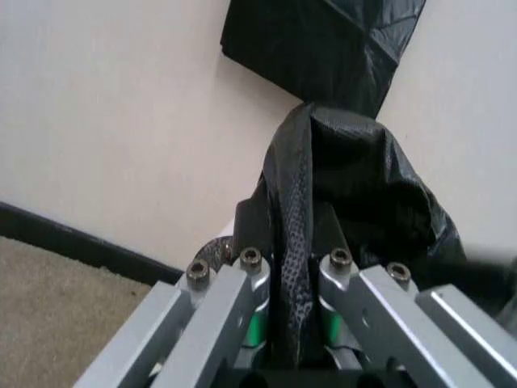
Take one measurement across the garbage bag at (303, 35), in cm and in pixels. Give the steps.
Actual size ≈ 31.3 cm
Opposite edges: (226, 16), (400, 59)
Apparent size = √((400 - 226)² + (59 - 16)²) = 179 px
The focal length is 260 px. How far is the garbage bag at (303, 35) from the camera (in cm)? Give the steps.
Depth = focal length × actual size / apparent size = 260 × 31.3 / 179 = 45.5 cm
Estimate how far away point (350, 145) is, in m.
0.131
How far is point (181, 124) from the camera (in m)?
0.491
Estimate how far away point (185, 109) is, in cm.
48.3
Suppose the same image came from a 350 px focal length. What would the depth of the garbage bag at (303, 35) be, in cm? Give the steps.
Depth = focal length × actual size / apparent size = 350 × 31.3 / 179 = 61.2 cm
